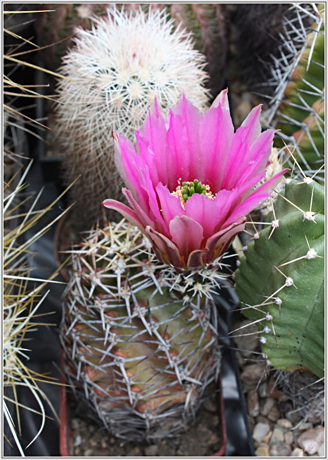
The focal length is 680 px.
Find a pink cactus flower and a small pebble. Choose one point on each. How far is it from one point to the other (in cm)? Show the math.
Pink cactus flower: at (192, 179), depth ~ 24.1 cm
Small pebble: at (312, 440), depth ~ 28.8 cm
Gap across the image ~ 11.9 cm
Depth gap = 28.8 - 24.1 = 4.7 cm
Distance = sqrt(gap across the image**2 + depth gap**2) = sqrt(11.9**2 + 4.7**2) = 12.8 cm
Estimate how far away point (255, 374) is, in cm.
30.2
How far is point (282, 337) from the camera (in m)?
0.238
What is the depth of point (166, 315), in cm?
25.4
